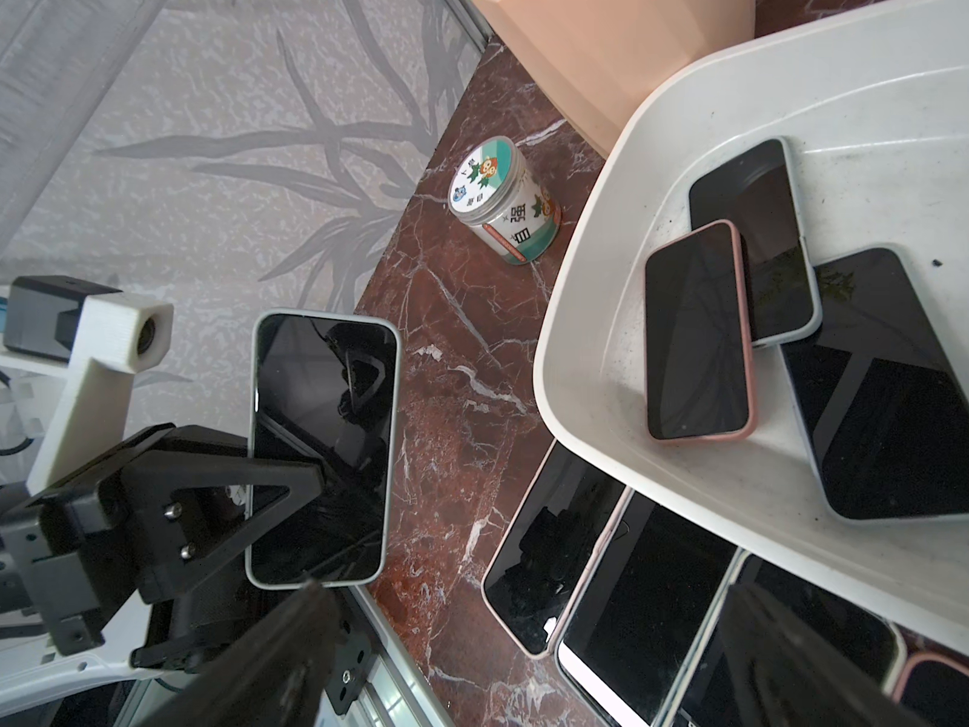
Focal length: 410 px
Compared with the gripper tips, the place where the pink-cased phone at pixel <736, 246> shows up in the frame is higher.
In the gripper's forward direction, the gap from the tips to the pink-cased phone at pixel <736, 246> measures 0.227 m.
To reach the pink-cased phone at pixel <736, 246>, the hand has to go right.
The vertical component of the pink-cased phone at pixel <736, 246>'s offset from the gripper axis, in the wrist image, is 0.031 m up.
